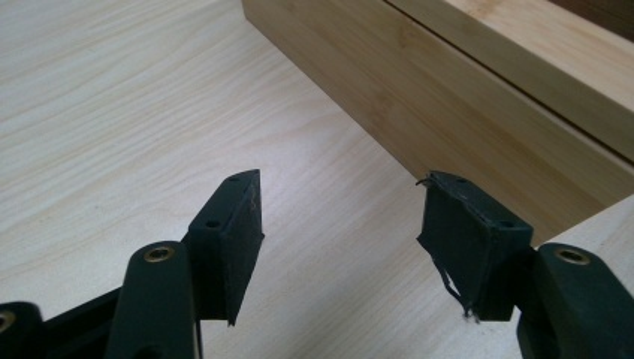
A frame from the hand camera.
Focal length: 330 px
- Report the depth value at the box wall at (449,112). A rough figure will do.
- That's 12 cm.
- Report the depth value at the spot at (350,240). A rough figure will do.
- That's 15 cm.
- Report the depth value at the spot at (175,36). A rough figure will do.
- That's 23 cm.
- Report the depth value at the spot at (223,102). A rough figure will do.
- That's 20 cm.
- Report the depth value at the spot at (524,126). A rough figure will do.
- That's 10 cm.
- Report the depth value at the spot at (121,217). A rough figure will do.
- That's 16 cm.
